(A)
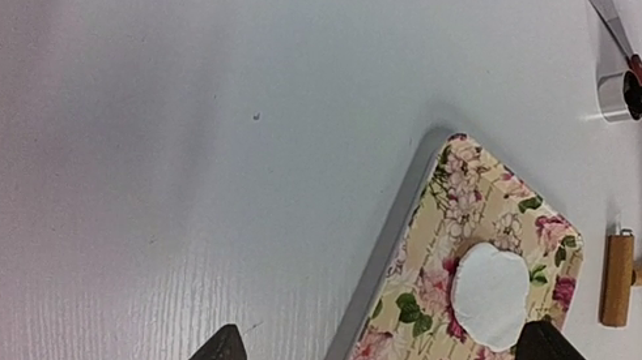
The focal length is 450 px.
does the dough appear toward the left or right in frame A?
Right
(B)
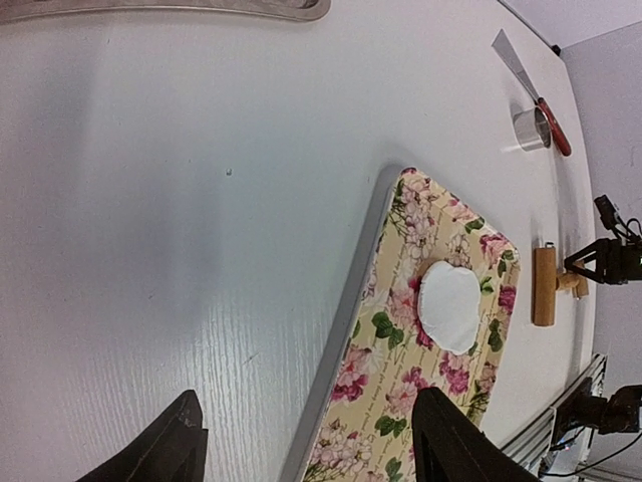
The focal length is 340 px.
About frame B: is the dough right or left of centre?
Right
